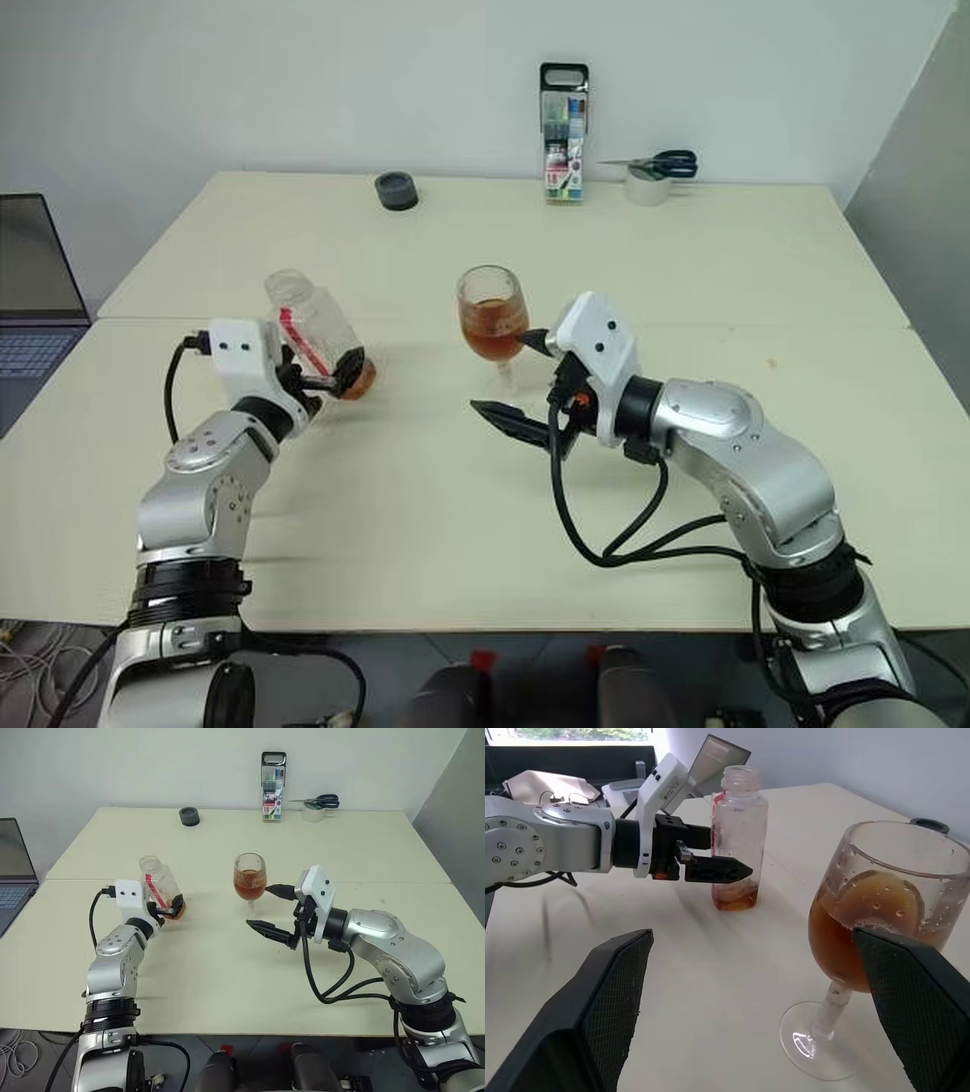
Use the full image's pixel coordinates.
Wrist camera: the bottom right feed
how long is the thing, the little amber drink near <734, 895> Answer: The estimated length of the little amber drink near <734, 895> is 5 centimetres.
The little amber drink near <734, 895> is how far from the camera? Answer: The distance between the lens and the little amber drink near <734, 895> is 35 centimetres.
